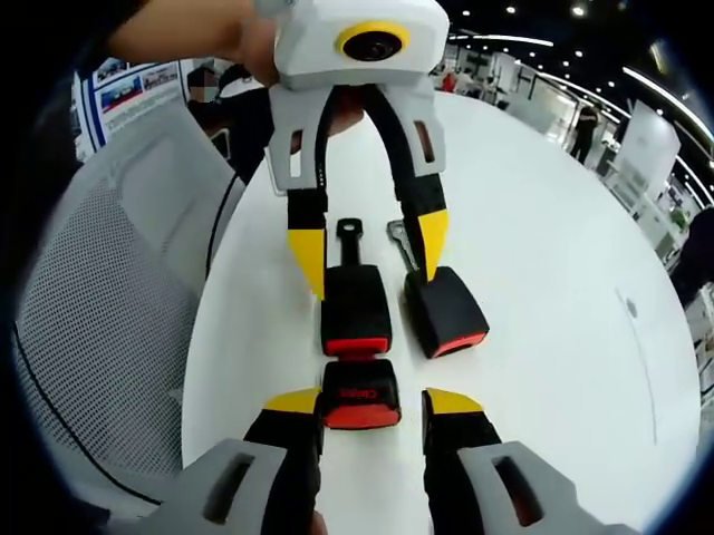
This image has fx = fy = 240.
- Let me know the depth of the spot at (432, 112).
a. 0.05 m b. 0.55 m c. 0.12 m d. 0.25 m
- c.
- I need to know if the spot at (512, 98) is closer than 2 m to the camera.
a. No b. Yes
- a.
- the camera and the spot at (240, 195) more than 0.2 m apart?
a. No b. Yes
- b.
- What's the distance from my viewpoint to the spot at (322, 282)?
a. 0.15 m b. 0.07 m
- a.
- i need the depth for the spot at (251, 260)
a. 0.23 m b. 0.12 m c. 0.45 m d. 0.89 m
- a.
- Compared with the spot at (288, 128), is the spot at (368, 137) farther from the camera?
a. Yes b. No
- a.
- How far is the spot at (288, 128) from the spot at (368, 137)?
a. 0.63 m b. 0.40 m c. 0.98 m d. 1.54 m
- b.
